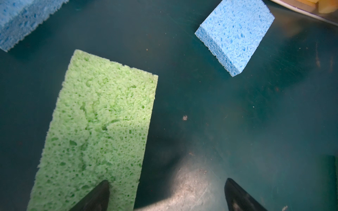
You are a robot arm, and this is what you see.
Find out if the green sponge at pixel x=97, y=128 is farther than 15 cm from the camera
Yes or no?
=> no
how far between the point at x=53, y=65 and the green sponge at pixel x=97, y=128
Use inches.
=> 2.8 in
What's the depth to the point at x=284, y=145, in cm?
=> 17.5 cm
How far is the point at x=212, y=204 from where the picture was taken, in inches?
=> 5.3 in
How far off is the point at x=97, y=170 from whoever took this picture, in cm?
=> 8.6 cm
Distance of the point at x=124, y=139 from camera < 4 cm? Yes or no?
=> no
